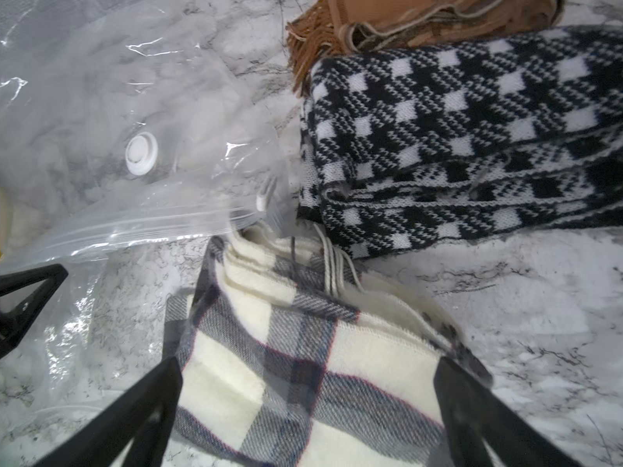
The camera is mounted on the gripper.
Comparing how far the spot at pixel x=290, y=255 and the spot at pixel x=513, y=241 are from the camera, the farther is the spot at pixel x=513, y=241.
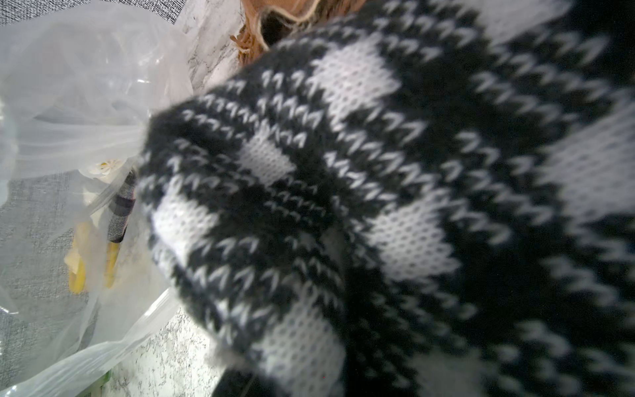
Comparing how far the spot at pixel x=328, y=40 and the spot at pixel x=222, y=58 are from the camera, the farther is the spot at pixel x=222, y=58.
